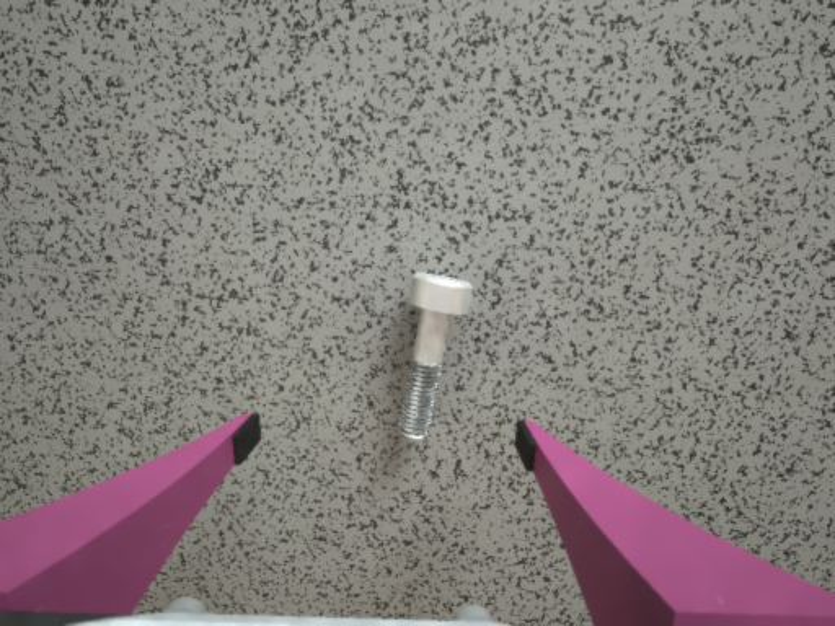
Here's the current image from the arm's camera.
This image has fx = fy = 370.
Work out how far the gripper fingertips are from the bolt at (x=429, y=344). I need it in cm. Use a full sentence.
The gap between the jaw tips and the bolt at (x=429, y=344) is about 3.3 cm.

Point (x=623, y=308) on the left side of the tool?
no

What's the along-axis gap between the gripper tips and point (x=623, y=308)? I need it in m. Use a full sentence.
Along the tool axis, point (x=623, y=308) sits beyond the tool tip by 0.032 m.

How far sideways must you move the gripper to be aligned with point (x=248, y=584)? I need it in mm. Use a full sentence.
The left/right gap between the gripper fingers and point (x=248, y=584) measures 72 mm to the left.

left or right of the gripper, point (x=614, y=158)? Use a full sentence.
Measured against the claw, point (x=614, y=158) lies right.

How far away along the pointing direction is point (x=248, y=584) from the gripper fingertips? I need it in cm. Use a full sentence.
The forward distance from the fingertips along the gripper's axis to point (x=248, y=584) is 3.5 cm.

